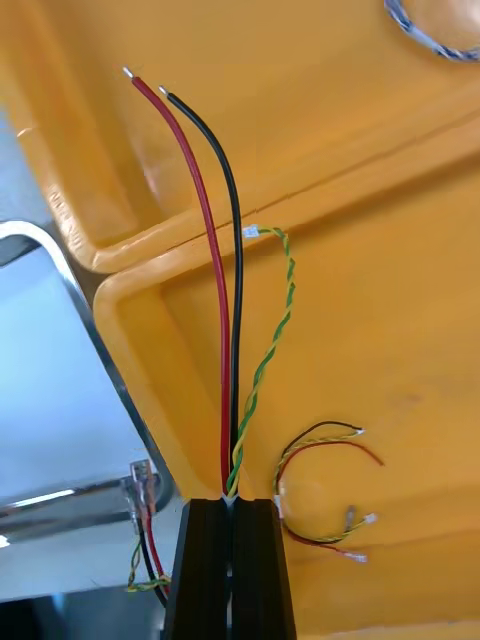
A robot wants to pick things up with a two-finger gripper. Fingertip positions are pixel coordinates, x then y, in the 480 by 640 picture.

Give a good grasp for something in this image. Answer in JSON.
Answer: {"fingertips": [[247, 327], [309, 343]]}

